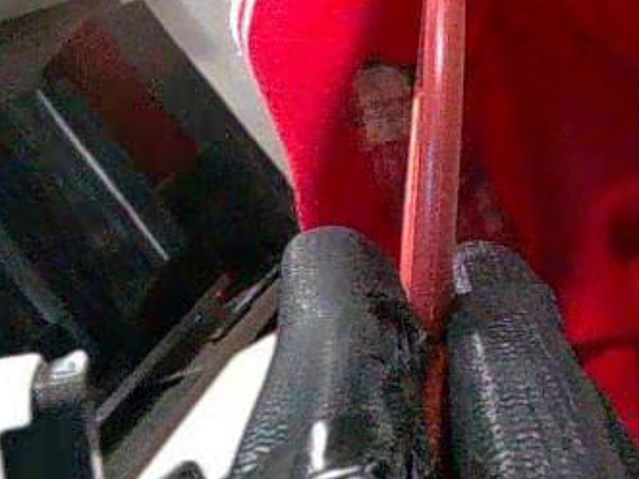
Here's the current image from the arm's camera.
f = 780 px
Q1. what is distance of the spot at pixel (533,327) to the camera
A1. 0.074 m

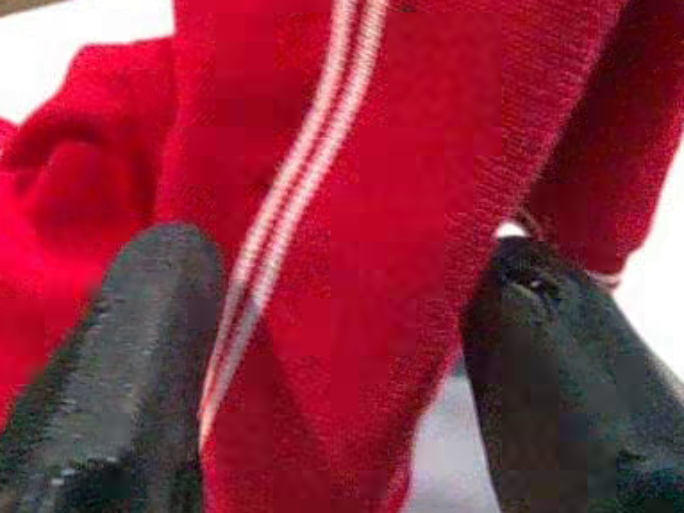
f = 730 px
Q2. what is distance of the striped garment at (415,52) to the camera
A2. 0.085 m

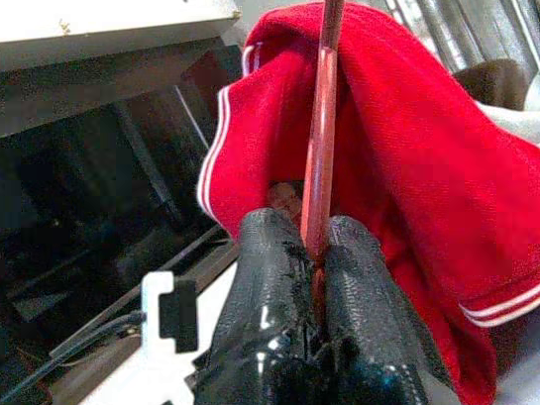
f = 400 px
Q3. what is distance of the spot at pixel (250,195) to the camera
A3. 0.188 m

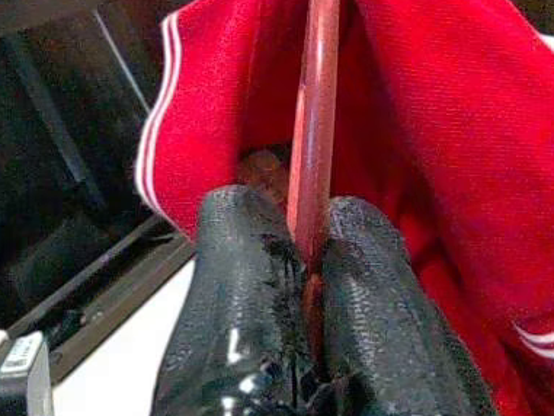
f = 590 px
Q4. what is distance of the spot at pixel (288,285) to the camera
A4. 0.070 m

